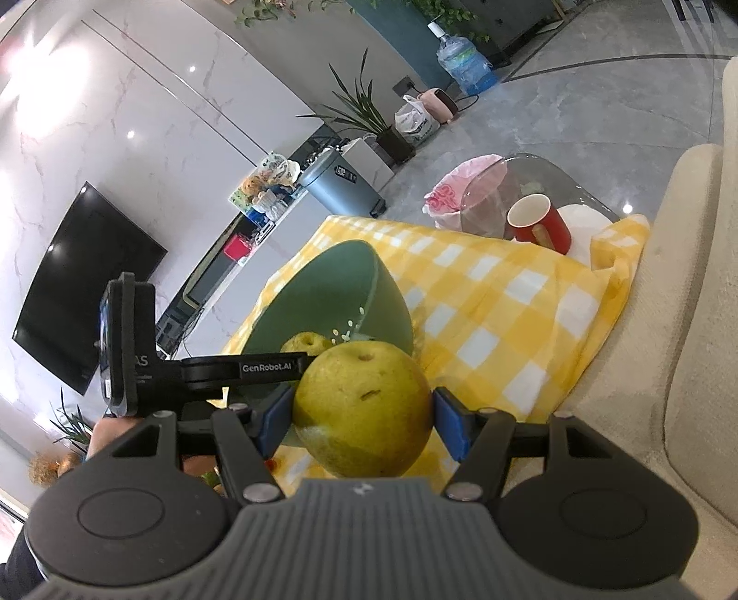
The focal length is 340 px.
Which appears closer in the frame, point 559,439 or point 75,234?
point 559,439

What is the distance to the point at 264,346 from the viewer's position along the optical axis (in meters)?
0.37

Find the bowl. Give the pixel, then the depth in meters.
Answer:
(323, 286), 0.360 meters

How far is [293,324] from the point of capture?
1.231 feet

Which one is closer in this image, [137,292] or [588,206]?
[137,292]

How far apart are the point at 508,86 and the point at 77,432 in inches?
147.05

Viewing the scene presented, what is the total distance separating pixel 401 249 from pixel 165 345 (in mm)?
1963

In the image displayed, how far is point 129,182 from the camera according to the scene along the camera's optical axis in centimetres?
156.9

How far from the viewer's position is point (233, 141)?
1.74 metres

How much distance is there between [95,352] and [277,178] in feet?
5.21

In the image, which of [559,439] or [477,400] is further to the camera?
[477,400]

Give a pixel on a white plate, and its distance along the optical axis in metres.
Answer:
[581,226], 0.495 metres

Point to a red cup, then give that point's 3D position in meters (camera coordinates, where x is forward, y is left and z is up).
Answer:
(539, 224), at (0.458, -0.261, 0.129)

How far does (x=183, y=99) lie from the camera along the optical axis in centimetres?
152.8

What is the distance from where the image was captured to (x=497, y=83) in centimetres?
174.9

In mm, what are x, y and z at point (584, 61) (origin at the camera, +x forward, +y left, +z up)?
(1174, -1155, 1307)

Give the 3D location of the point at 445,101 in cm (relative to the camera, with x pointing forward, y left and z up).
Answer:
(177.8, -49.1, 126.7)

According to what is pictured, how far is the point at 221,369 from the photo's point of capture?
0.21 m

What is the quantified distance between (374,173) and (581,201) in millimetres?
1460

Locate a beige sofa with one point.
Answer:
(682,323)

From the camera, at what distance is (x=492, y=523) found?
4.4 cm
